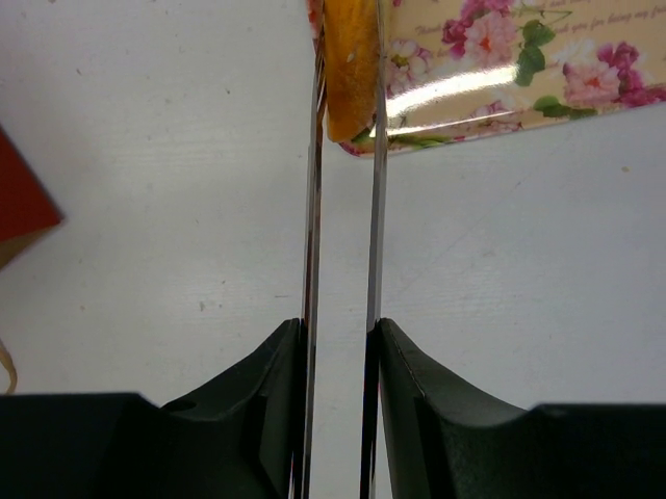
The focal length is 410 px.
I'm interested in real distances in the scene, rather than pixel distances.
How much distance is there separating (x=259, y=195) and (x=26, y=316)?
0.734 ft

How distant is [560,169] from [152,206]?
284mm

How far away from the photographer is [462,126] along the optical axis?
0.859 ft

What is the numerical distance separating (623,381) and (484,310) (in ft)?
0.38

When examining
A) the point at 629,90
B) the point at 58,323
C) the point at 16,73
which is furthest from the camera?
the point at 58,323

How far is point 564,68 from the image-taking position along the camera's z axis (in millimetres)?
247

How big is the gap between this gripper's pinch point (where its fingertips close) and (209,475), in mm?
102

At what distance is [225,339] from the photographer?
317mm

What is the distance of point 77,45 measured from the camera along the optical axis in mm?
276

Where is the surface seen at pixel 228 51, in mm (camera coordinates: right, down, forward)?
(-75, -135, 268)

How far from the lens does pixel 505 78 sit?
0.827 feet

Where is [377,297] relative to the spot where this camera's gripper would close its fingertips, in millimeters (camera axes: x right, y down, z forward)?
(27, 12, 147)

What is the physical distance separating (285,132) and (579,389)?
281 mm

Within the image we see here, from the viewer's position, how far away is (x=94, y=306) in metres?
0.32

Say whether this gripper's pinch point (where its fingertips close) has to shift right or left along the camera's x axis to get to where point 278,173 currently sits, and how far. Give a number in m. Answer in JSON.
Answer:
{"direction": "left", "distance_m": 0.042}

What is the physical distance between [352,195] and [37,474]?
261mm

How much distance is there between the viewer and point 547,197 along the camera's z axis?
0.884ft

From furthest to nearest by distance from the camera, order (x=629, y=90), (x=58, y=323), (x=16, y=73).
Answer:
(x=58, y=323), (x=16, y=73), (x=629, y=90)

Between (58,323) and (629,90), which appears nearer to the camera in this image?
(629,90)

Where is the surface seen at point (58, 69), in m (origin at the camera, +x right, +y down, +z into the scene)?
(-0.197, -0.130, 0.282)

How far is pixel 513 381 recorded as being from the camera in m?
0.30

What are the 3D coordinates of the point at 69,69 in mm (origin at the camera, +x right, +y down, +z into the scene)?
(-189, -130, 281)

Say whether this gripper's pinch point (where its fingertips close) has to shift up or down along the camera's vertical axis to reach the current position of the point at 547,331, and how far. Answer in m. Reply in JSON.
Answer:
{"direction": "down", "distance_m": 0.036}

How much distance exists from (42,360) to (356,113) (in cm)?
33.0

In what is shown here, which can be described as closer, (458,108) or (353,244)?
(458,108)

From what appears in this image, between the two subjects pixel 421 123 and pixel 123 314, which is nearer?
pixel 421 123

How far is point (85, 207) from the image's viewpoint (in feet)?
0.99
